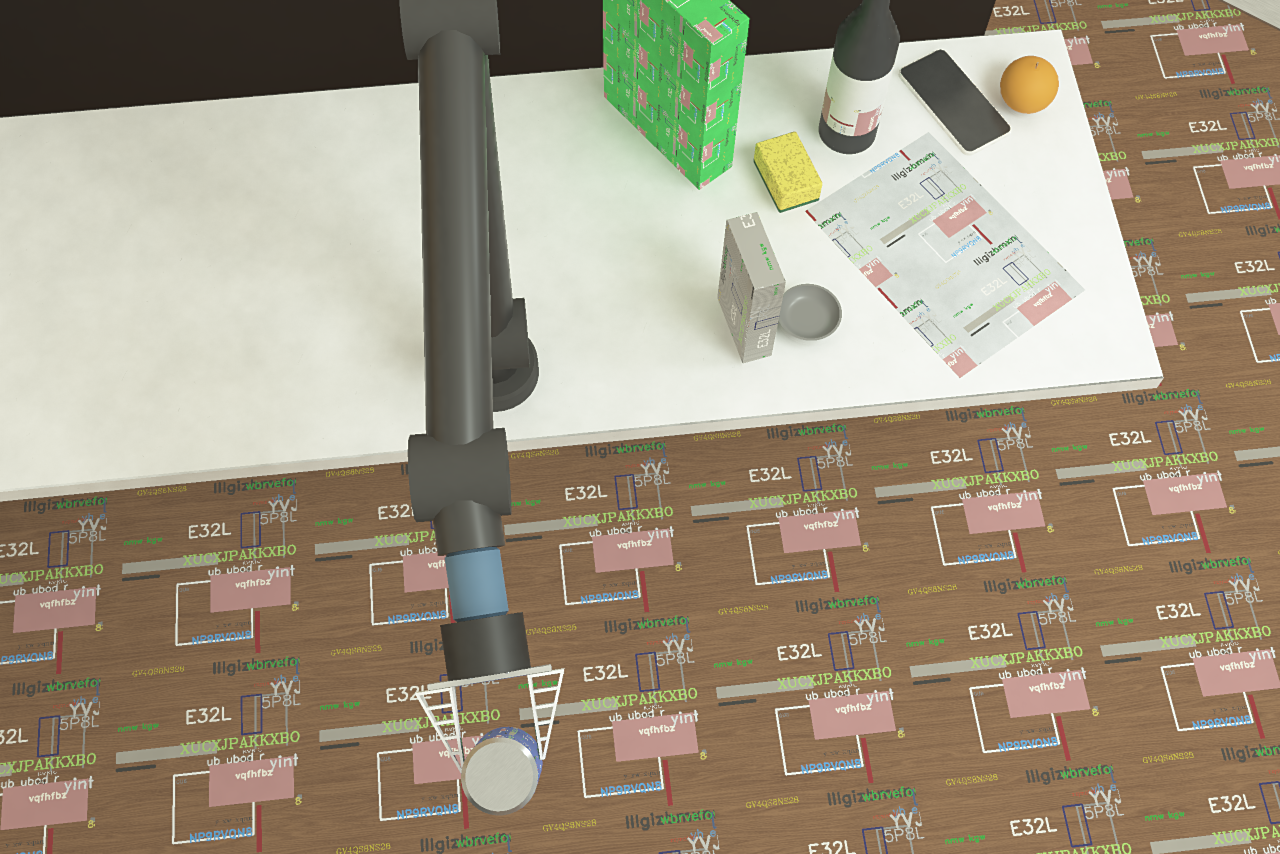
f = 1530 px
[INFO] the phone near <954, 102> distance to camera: 2.01 m
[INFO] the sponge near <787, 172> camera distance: 1.92 m
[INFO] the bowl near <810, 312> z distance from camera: 1.88 m
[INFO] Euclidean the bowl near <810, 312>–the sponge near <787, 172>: 0.19 m
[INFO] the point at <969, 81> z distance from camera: 2.03 m
